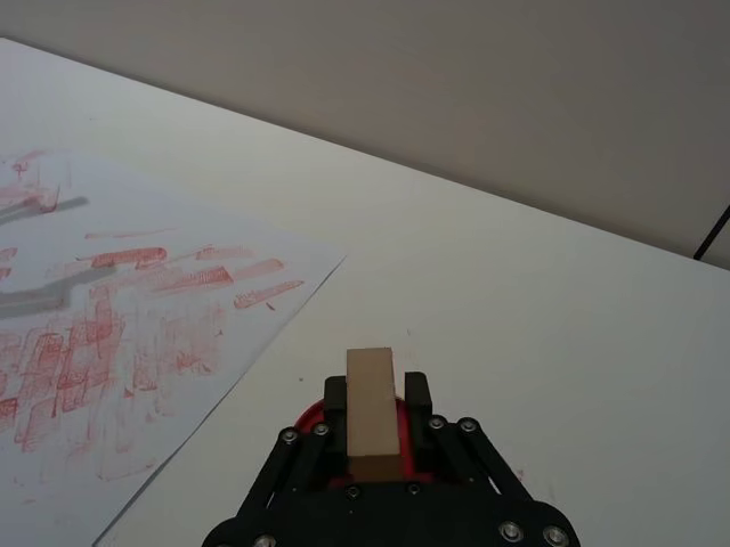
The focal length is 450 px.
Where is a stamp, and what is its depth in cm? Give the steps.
Position in the image: (373, 415)
Endpoints: (347, 416), (396, 412)
Size in the image = √((396 - 347)² + (416 - 412)²) = 49 px
Actual size ≈ 1.6 cm
Depth = focal length · actual size / size in the image = 450 · 1.6 / 49 = 14.7 cm
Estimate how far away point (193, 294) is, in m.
0.253
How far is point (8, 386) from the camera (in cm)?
20.2
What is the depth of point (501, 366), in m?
0.233
